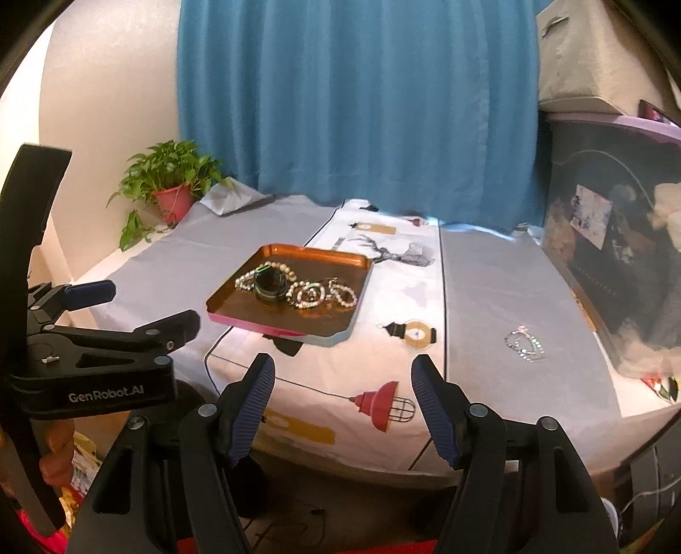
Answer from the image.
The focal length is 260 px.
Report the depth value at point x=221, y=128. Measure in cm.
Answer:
approximately 76.3cm
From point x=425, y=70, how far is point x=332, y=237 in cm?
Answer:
approximately 55.8cm
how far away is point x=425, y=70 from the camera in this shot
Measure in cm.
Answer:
approximately 51.0cm
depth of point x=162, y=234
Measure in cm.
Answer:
approximately 73.4cm
